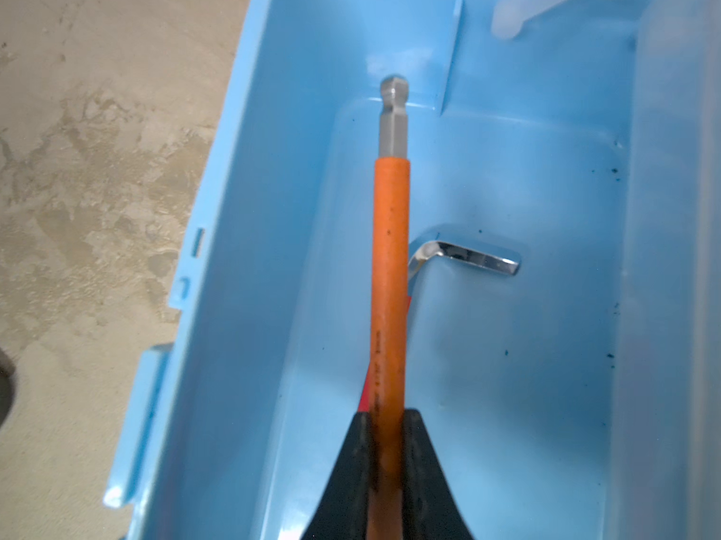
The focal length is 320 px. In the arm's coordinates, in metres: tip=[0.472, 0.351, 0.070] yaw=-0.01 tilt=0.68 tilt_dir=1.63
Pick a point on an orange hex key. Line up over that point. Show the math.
Orange hex key: at (391, 267)
Spot straight below the gripper: (382, 434)
Offset right in the picture: about 0.004 m
Offset up in the picture: about 0.044 m
Picture right, in the arm's axes = (cos(yaw), sin(yaw)) = (cos(-0.01), sin(-0.01)) = (1.000, -0.010)
Picture up, in the arm's axes = (-sin(yaw), cos(yaw)) = (0.010, 1.000)
Move = offset right * picture right + offset up * picture up = 0.004 * (1.000, -0.010) + 0.044 * (0.010, 1.000) = (0.004, 0.044) m
Target = tip + move = (0.472, 0.351) + (0.004, 0.044) = (0.476, 0.395) m
Distance to move = sqrt(0.004^2 + 0.044^2) = 0.044 m
Lined up before moving (within 0.02 m)? 0.044 >= 0.02, so no
